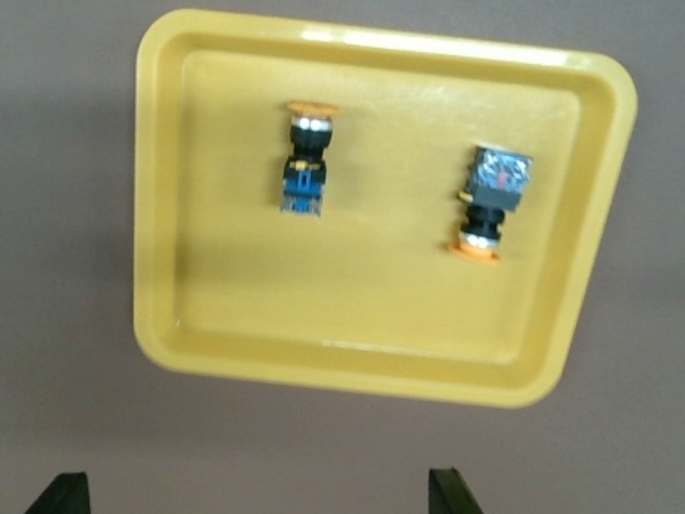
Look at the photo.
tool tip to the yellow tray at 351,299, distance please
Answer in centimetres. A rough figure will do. 30
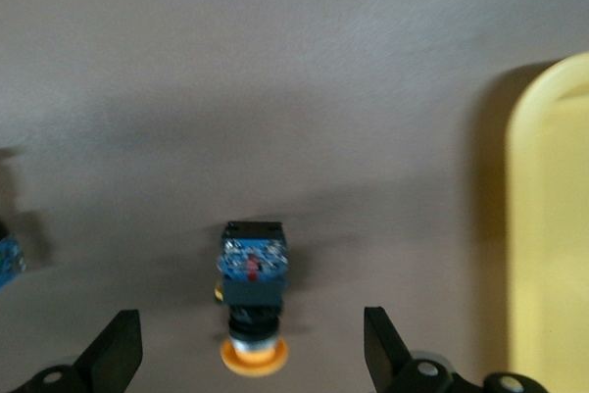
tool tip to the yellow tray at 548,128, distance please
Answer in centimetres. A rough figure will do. 19
